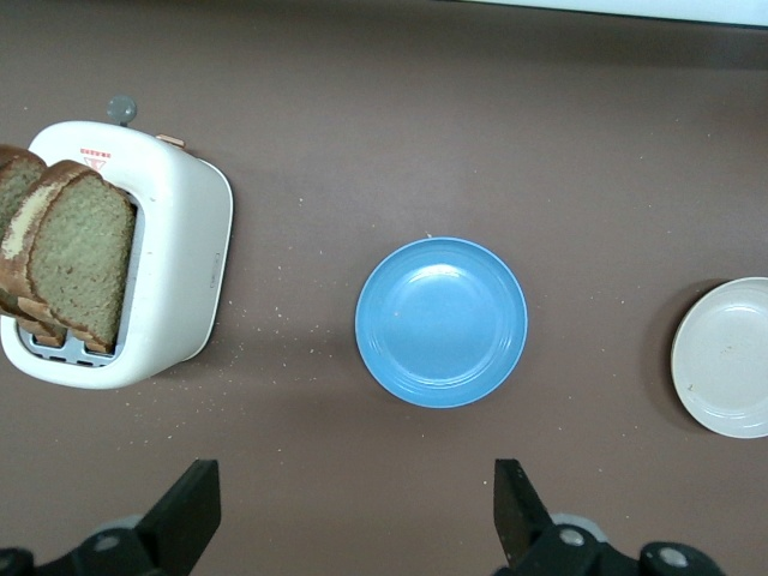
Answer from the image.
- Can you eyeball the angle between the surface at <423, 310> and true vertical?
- About 88°.
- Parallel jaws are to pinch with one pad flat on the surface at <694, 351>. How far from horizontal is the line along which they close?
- About 82°.
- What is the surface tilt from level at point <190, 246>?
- About 90°.
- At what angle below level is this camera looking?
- About 86°.
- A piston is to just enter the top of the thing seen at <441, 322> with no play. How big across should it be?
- About 18.4 cm.
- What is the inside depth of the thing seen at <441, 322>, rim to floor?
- About 1.5 cm.
